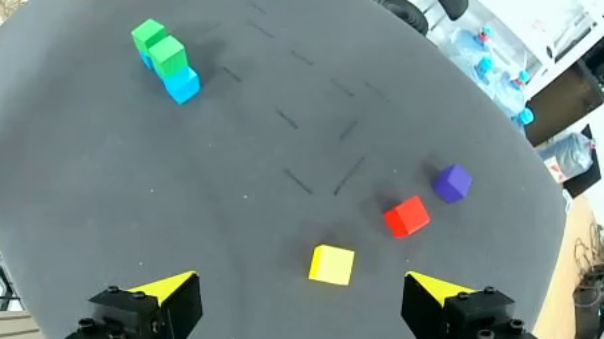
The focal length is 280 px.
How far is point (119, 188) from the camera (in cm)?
24.1
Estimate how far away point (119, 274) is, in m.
0.215
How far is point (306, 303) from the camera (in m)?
0.245
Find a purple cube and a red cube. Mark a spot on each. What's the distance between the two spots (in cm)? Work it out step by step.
Purple cube: at (450, 181), depth ≈ 28.3 cm
Red cube: at (406, 218), depth ≈ 25.8 cm
Gap in the image plane ≈ 7.1 cm
Depth gap = 28.3 − 25.8 = 2.5 cm
Straight-line distance = √(gap in the image plane² + depth gap²) = √(7.1² + 2.5²) = 7.5 cm
